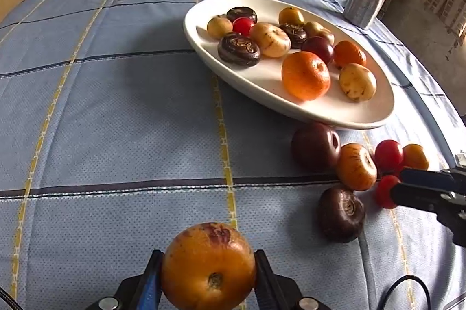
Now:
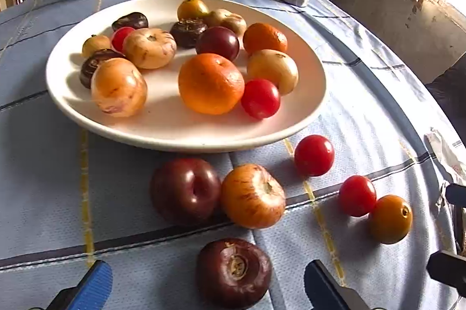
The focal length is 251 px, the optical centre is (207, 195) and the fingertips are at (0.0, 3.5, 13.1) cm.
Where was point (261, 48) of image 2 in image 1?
[351, 61]
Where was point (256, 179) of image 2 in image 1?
[361, 153]
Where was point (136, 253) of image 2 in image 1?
[269, 191]
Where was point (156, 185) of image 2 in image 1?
[299, 139]
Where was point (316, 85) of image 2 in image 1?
[386, 98]
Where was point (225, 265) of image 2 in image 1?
[342, 203]
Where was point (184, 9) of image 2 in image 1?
[285, 15]
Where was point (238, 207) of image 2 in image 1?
[350, 168]
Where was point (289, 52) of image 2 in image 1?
[369, 68]
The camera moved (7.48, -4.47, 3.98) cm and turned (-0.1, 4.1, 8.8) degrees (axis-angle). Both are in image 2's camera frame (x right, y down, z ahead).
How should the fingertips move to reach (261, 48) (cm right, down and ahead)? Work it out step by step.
In image 1: (351, 61)
Lens distortion: too large to triangulate
Depth ~ 20.5 cm
Right of the camera ~ 5.1 cm
Down from the camera ~ -14.1 cm
From the fingertips = (right, down, depth) - fingertips = (5.1, -14.1, 20.5) - (0.0, 3.5, 13.1) = (5.1, -17.6, 7.4) cm
Between the fingers? no
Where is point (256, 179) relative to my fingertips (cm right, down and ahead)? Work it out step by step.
In image 1: (361, 153)
Lens distortion: too large to triangulate
Depth ~ 14.2 cm
Right of the camera = (x - centre x) * depth / focal length = (256 - 207) * 14.2 / 251 = 2.8 cm
Down from the camera = (y - centre y) * depth / focal length = (179 - 195) * 14.2 / 251 = -0.9 cm
From the fingertips = (right, down, depth) - fingertips = (2.8, -0.9, 14.2) - (0.0, 3.5, 13.1) = (2.8, -4.4, 1.1) cm
Between the fingers? no
